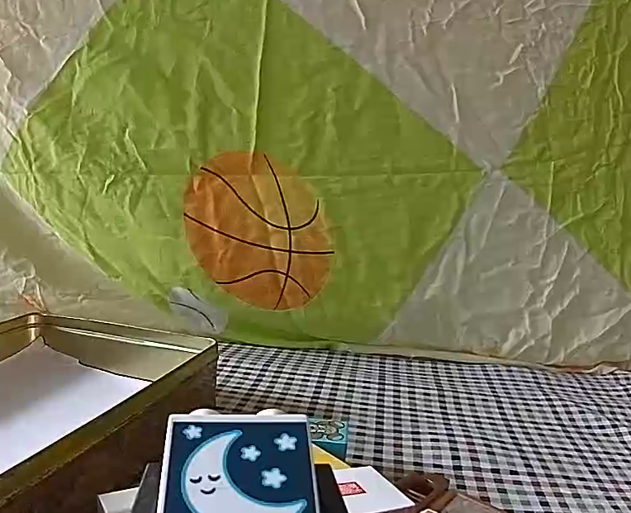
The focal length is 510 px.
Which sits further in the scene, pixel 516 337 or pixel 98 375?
pixel 516 337

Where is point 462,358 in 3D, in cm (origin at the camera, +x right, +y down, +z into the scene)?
(16.1, 10.5, 52.8)

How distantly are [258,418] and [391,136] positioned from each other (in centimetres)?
43.4

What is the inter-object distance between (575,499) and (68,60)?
0.609 m

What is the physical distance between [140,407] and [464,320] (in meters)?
0.364

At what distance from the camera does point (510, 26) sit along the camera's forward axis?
491 millimetres

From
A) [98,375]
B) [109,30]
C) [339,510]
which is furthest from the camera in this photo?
[109,30]

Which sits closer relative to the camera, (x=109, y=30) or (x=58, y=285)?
(x=109, y=30)

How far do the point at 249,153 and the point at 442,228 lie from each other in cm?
20.5

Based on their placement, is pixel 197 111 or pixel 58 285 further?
pixel 58 285

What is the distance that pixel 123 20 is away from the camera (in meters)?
0.484

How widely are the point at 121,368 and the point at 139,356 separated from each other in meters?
0.022

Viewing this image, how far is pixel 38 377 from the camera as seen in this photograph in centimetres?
36.8

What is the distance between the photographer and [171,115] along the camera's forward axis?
0.494 metres

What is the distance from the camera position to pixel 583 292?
0.509 meters

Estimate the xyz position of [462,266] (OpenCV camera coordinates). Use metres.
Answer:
(0.151, 0.006, 0.511)

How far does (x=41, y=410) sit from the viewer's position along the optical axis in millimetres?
315

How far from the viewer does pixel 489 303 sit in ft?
1.687

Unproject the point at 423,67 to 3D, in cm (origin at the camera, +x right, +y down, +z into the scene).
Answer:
(11.5, -19.7, 49.5)

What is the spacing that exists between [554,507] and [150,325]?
1.490 ft

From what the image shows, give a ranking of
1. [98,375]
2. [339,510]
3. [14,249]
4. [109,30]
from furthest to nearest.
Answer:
[14,249], [109,30], [98,375], [339,510]

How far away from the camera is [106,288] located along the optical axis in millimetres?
541

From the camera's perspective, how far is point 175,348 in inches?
15.23
